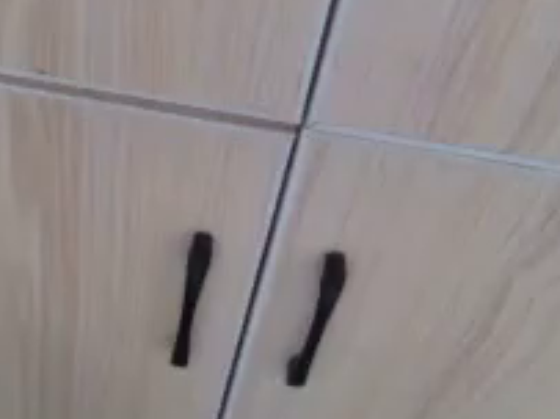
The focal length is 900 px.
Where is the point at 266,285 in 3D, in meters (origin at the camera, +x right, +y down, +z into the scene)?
(-0.010, 0.045, 0.546)

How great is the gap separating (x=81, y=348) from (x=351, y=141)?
0.299 metres

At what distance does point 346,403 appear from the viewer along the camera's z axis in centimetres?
66.6

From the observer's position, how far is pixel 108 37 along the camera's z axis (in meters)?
0.388

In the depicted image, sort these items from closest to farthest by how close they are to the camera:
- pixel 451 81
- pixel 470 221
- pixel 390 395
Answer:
pixel 451 81
pixel 470 221
pixel 390 395

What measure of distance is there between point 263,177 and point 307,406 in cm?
26.7

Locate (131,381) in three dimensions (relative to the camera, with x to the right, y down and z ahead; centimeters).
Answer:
(-11.3, 12.9, 67.4)

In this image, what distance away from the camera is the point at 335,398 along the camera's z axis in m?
0.663

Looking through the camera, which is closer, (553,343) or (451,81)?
(451,81)

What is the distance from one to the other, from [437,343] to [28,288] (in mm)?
263

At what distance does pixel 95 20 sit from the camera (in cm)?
38.1

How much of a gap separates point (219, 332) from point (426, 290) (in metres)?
0.141

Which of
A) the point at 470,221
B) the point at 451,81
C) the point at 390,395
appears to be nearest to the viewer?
the point at 451,81

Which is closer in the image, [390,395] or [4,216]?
[4,216]

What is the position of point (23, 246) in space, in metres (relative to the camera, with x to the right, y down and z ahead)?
(-0.157, 0.023, 0.536)

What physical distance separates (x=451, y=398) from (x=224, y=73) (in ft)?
1.115

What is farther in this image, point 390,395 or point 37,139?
point 390,395

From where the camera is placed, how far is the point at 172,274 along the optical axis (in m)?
0.544

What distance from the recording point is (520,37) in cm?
38.6

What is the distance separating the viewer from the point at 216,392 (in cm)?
67.4

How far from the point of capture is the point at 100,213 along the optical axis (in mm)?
497

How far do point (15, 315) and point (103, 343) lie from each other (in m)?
0.065

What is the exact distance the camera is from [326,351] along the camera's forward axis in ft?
1.993
